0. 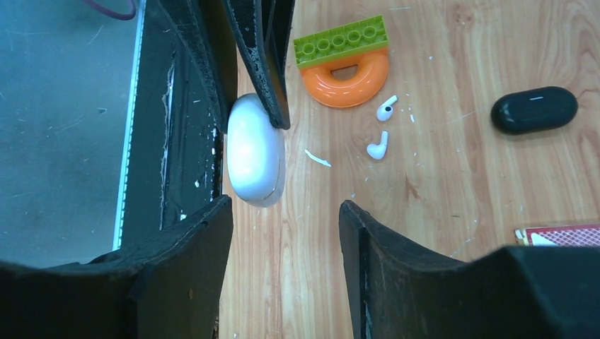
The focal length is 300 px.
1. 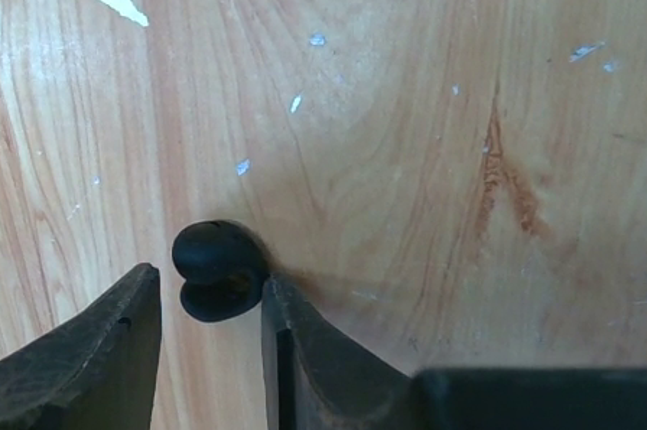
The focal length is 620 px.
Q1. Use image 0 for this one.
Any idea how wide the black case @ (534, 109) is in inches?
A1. Approx. 1.5 inches.

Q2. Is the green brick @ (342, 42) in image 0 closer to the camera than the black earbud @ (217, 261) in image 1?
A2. No.

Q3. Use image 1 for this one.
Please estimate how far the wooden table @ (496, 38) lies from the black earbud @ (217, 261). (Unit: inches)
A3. Approx. 3.0 inches.

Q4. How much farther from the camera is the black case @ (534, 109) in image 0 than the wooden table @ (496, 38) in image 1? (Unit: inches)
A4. 6.4 inches.

